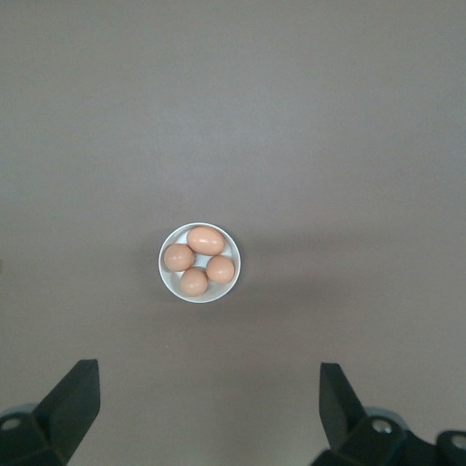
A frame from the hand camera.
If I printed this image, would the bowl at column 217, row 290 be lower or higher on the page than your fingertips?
higher
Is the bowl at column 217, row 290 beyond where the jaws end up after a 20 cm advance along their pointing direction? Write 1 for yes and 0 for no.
1
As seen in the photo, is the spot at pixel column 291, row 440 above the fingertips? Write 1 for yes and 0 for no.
0
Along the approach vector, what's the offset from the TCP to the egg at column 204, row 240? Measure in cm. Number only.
38.7
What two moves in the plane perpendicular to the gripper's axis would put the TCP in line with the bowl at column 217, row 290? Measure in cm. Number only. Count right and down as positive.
(-1.6, 7.0)
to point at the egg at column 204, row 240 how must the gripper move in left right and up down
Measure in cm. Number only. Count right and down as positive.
(-3.5, -0.7)
